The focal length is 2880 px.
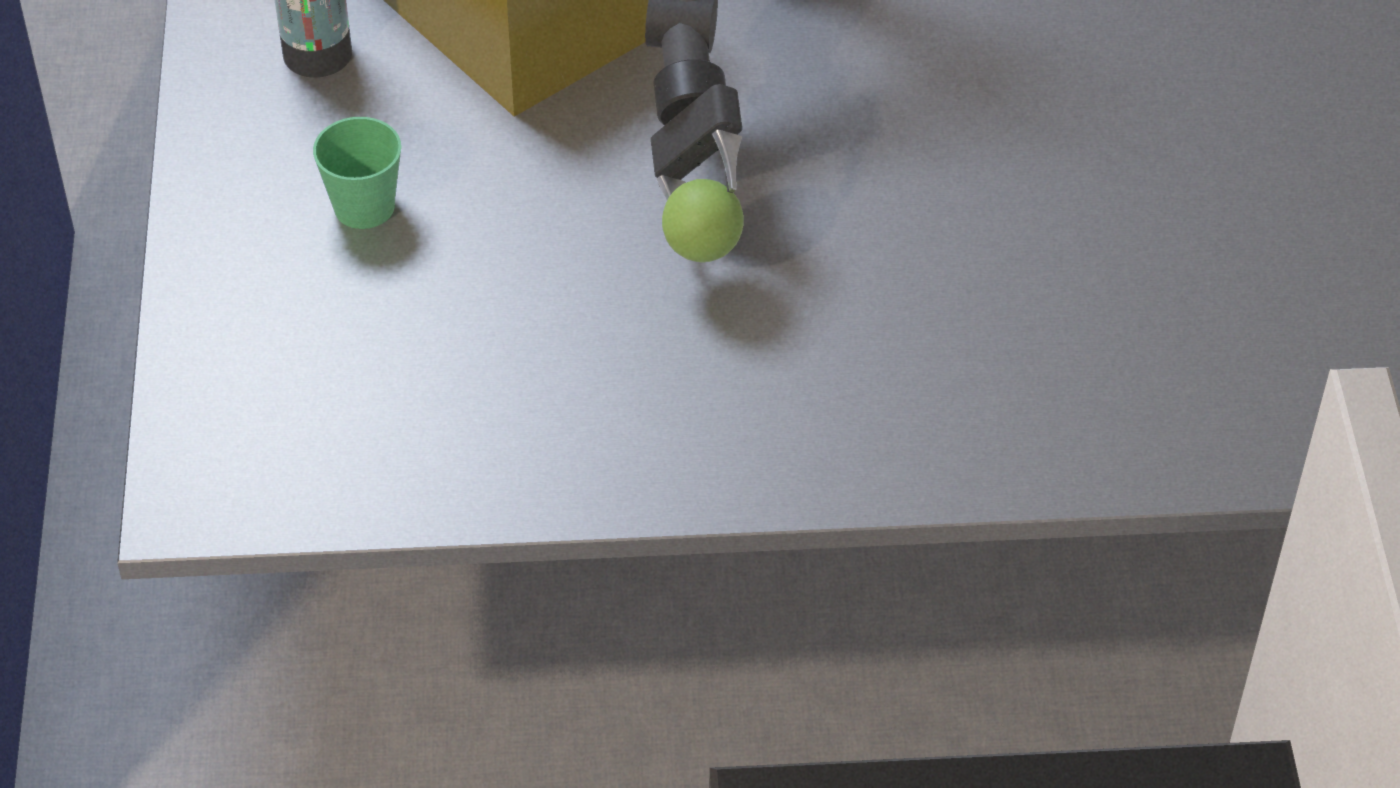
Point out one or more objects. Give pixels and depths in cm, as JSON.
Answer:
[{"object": "cup", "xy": [359, 169], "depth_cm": 300.6}]

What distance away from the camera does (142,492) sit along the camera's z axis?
9.060ft

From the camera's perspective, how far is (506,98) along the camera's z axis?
3.081 m

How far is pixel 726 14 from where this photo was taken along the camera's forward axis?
10.479ft

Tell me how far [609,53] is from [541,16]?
0.456 feet

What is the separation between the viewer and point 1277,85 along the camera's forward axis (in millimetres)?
3127

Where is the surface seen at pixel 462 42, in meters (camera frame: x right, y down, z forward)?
(-0.256, -0.378, 3.097)

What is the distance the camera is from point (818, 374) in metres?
2.861

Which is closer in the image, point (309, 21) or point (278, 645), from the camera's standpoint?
point (309, 21)

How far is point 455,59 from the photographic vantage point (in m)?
3.133

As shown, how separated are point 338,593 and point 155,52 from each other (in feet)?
3.250

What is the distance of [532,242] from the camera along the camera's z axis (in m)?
2.973

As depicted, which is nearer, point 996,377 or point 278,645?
point 996,377

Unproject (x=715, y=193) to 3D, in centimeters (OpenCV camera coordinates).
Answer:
(1.5, -19.9, 285.2)

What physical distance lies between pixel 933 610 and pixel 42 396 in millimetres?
1123

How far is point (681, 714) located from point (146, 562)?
2.729 feet

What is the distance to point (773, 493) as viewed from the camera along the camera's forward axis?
276.5 cm

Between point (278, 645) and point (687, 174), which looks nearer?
point (687, 174)
